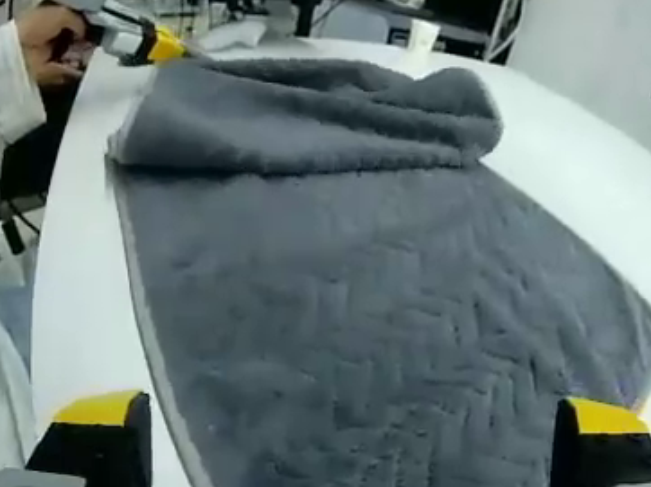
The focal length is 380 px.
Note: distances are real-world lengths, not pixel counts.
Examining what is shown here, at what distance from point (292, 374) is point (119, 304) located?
3.75 inches

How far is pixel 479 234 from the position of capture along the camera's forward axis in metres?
0.266

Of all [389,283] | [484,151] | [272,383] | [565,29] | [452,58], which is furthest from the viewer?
[565,29]

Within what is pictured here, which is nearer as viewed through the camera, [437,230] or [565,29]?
[437,230]

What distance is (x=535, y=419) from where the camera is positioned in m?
0.153

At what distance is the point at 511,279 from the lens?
233 millimetres

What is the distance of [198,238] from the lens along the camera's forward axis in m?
0.216

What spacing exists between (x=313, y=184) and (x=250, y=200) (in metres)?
0.053

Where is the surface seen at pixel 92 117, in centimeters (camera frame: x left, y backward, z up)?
(24.7, -32.9, 12.9)

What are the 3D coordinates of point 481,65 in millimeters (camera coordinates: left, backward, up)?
(-438, -924, 501)

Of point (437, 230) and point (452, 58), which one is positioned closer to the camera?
point (437, 230)

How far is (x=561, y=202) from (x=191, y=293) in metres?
0.360

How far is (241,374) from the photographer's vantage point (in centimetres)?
15.7

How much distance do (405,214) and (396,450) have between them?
0.562 ft

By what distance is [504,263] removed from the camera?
245mm

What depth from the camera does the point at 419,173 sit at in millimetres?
322

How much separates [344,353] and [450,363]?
2.12 inches

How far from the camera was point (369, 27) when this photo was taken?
2.044 metres

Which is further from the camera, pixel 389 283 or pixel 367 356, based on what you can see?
pixel 389 283

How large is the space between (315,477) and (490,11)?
3444 millimetres

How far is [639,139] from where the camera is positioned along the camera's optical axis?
6.060 ft

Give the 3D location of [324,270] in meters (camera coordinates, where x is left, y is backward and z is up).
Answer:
(0.000, -0.214, -0.015)

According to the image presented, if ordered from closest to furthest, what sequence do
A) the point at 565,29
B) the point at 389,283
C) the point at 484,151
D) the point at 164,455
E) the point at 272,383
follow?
the point at 164,455
the point at 272,383
the point at 389,283
the point at 484,151
the point at 565,29
